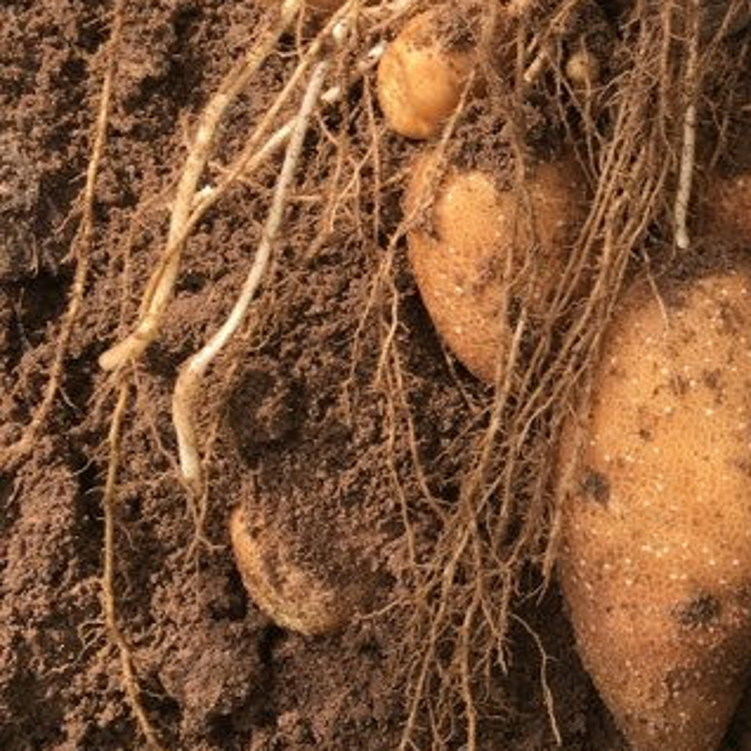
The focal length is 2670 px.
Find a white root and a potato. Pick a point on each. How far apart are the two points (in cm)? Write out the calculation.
White root: pixel (244, 298), depth ≈ 66.8 cm
Potato: pixel (686, 508), depth ≈ 67.0 cm
Difference in the image plane ≈ 12.3 cm
Depth difference = 67.0 - 66.8 = 0.2 cm
Distance = √(difference in the image plane² + depth difference²) = √(12.3² + 0.2²) = 12.3 cm
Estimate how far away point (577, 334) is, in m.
0.680
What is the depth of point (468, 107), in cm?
68.8
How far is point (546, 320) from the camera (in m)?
0.686
